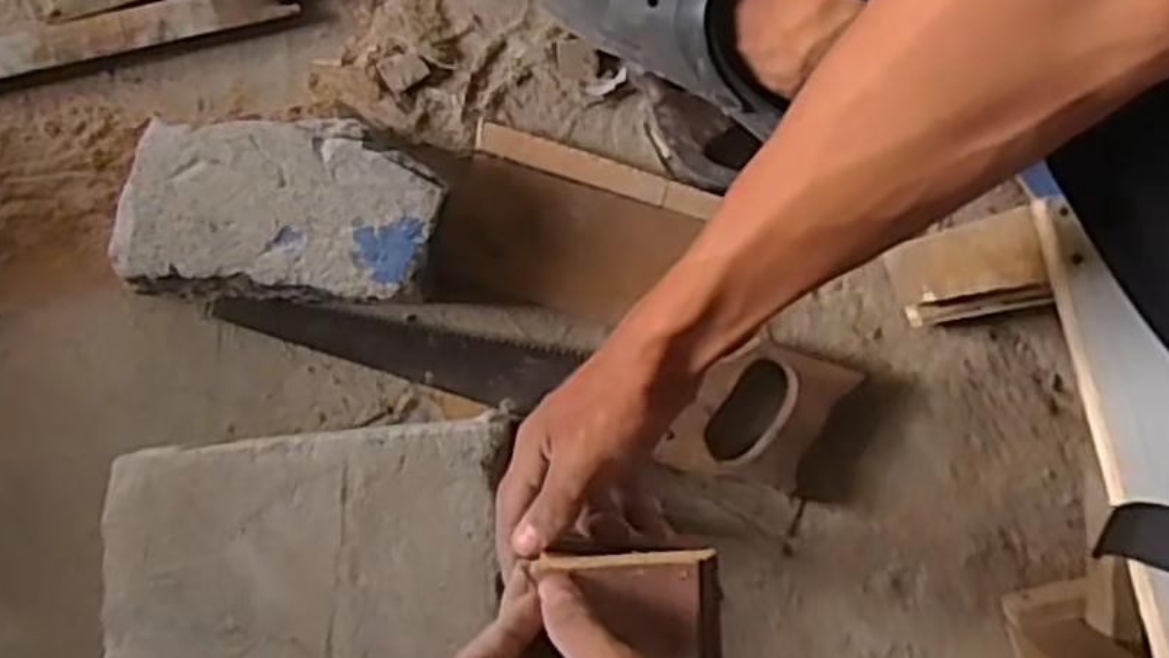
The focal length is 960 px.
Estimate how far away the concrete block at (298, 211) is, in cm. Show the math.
Edges: (119, 196), (439, 213)
Physical span ≈ 21.6 cm
Span in pixels = √((439 − 119)² + (213 − 196)²) = 320 px
Depth = focal length × physical span ÷ span in pixels = 960 × 21.6 ÷ 320 = 64.8 cm
